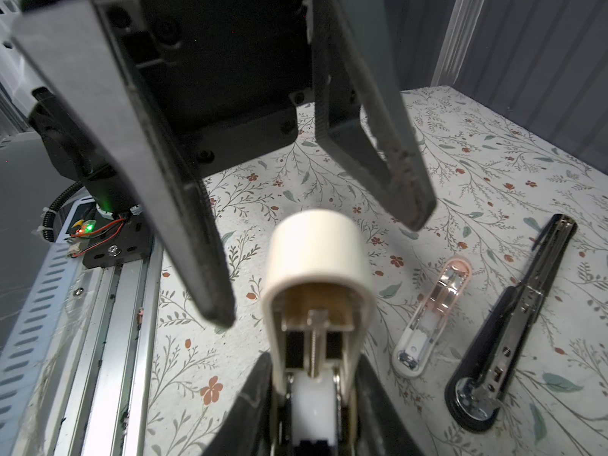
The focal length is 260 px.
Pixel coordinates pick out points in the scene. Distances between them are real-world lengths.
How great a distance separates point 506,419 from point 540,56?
2.146 feet

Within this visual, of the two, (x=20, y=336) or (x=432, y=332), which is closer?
(x=432, y=332)

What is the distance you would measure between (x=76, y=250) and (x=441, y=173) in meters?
0.53

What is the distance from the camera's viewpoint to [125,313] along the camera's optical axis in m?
0.28

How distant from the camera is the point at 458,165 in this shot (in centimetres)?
43.9

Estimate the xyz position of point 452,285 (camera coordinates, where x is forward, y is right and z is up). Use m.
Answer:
(0.241, 0.144, -0.052)

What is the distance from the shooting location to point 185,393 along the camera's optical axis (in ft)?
0.74

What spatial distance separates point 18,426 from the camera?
8.40 inches

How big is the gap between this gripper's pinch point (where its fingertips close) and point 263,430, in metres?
0.04

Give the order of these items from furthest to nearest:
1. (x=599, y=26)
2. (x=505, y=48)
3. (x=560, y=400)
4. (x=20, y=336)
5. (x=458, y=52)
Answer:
(x=458, y=52), (x=505, y=48), (x=599, y=26), (x=20, y=336), (x=560, y=400)

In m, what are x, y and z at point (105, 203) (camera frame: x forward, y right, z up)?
(0.335, -0.251, 0.030)

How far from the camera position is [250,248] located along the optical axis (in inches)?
12.87

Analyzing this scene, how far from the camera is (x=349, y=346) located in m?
0.07

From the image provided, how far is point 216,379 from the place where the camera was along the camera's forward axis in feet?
0.76

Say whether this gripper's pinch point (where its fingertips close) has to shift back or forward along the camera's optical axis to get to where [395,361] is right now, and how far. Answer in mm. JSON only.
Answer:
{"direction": "forward", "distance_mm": 136}

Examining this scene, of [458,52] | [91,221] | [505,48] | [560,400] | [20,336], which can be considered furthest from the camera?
[458,52]

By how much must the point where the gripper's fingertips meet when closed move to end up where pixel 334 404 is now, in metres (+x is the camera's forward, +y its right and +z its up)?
(-0.021, 0.006, 0.001)

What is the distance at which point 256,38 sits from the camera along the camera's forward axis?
89 mm

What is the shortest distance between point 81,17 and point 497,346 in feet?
1.00

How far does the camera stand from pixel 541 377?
0.731 ft

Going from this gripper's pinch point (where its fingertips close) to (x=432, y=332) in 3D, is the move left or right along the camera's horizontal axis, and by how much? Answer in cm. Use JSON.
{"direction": "right", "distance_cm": 11.9}

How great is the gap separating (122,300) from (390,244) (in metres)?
0.31

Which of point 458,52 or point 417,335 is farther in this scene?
point 458,52

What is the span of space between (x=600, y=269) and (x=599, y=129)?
32.1cm

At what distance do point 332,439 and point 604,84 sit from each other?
27.29 inches

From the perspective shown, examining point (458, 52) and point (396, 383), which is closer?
point (396, 383)

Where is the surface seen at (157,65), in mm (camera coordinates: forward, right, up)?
(83, -47, 49)
